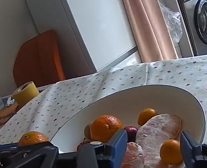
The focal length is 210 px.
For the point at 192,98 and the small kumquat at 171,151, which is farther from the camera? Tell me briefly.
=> The point at 192,98, by depth.
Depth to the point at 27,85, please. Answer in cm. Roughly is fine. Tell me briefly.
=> Depth: 64 centimetres.
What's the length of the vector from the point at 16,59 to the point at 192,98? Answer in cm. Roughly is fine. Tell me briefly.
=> Looks like 137 centimetres.
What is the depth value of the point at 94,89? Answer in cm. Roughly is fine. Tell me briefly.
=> Depth: 49 centimetres.
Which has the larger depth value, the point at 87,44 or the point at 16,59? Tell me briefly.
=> The farther one is the point at 16,59.
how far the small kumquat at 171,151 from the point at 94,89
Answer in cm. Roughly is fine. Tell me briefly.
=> Close to 32 centimetres.
